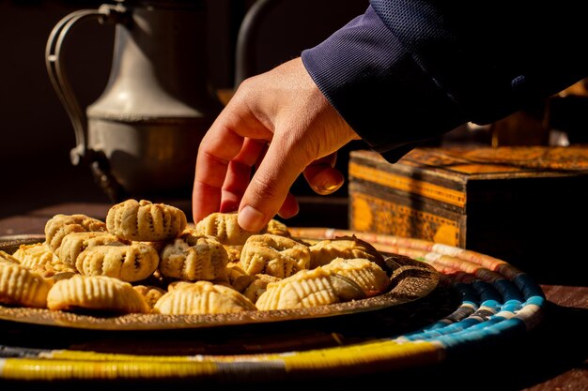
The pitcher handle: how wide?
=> ~18mm.
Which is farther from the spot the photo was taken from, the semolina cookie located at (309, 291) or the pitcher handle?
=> The pitcher handle.
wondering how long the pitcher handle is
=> ~166mm.
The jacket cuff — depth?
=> ~899mm.
